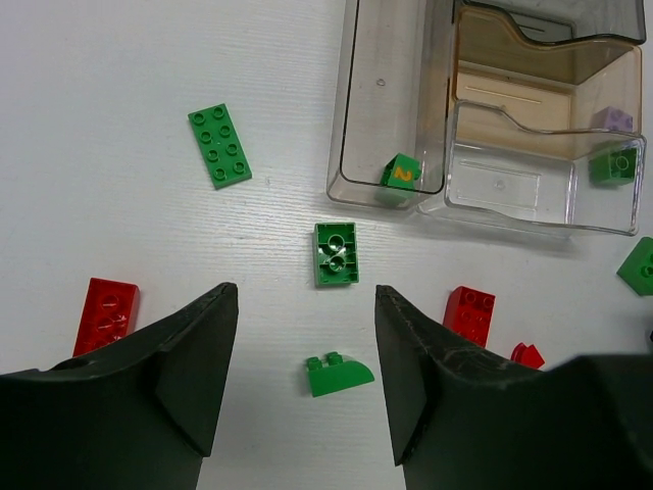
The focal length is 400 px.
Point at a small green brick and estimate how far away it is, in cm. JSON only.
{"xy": [337, 253], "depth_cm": 32.2}
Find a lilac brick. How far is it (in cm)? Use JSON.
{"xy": [612, 117], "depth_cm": 34.0}
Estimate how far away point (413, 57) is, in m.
0.367
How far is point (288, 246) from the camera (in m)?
0.329
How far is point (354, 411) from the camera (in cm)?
32.0
